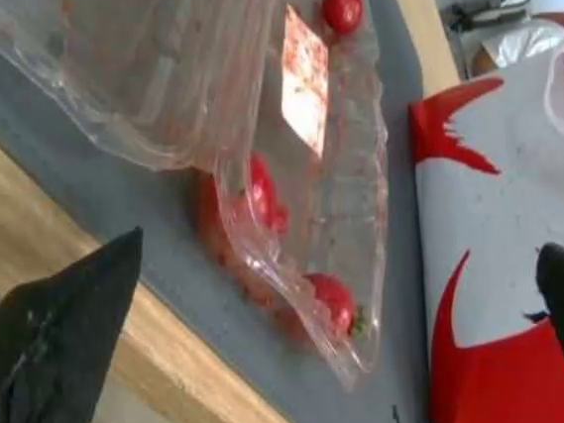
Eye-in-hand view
Tell me which of pixel (170,291) and pixel (555,384) sits nearer to the lens. Reply in plain English.
Pixel (170,291) and pixel (555,384) differ in depth, and the closer of them is pixel (170,291).
Say the depth of pixel (324,69). No need to be exact. Reply in plain English.
From the viewpoint of this photo, pixel (324,69) is 238 mm away.
which is nearer, pixel (194,393) or pixel (382,216)
Reply in plain English.
Between pixel (194,393) and pixel (382,216), the one more in the foreground is pixel (194,393).
how much farther is pixel (434,415) compared to pixel (215,289)
No need to be exact. Reply in plain English.
The depth gap between pixel (215,289) and the farther pixel (434,415) is 149 mm.
What is the true 3D distance from pixel (215,289) to pixel (324,69)? No need to be exact. Reply in plain English.
The distance from pixel (215,289) to pixel (324,69) is 115 mm.
